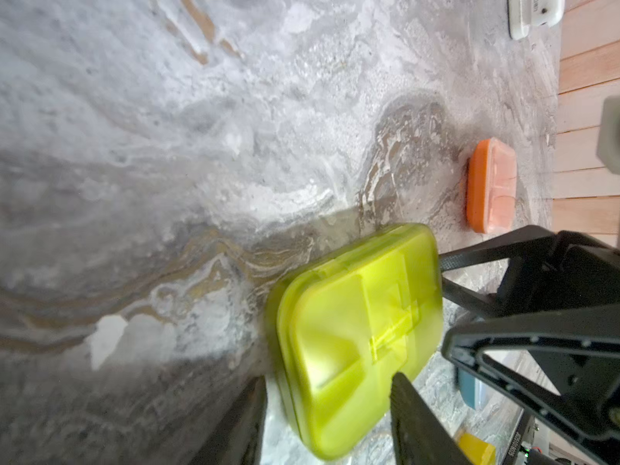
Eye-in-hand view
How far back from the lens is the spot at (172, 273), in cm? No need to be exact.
From the viewpoint of this photo, the spot at (172, 273) is 8 centimetres away.
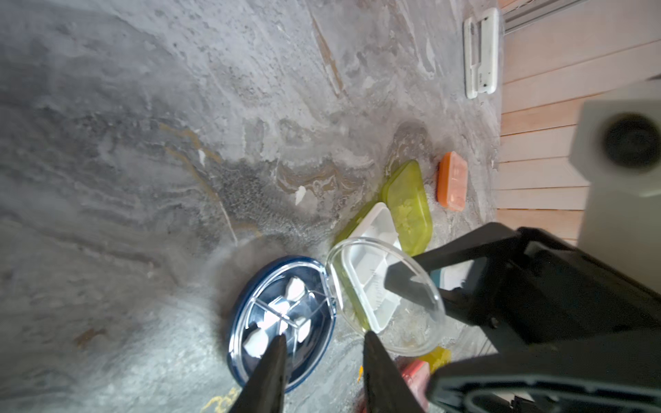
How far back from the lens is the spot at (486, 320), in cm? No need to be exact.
From the viewpoint of this photo, the spot at (486, 320) is 15 centimetres away.
